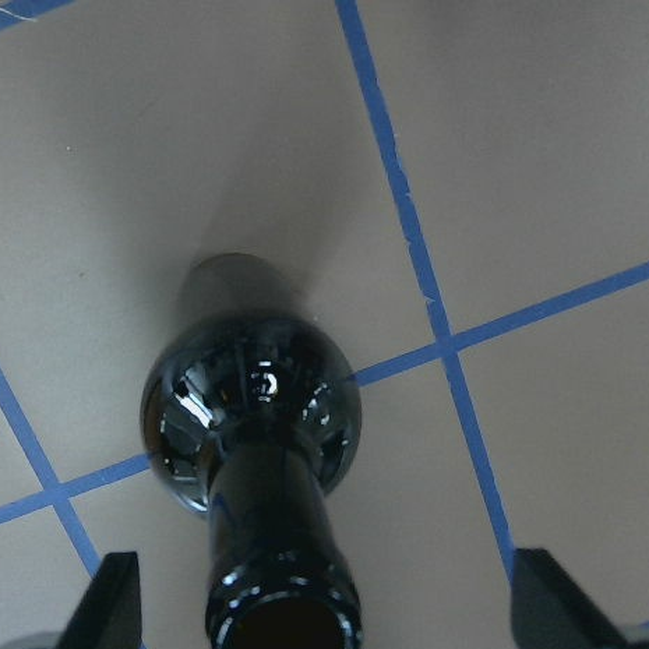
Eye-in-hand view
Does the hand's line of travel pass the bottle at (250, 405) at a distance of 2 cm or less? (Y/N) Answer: N.
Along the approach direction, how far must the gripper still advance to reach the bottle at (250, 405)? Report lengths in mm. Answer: Roughly 29 mm.
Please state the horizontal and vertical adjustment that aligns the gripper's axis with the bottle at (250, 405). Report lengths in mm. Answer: Left: 19 mm, up: 35 mm.
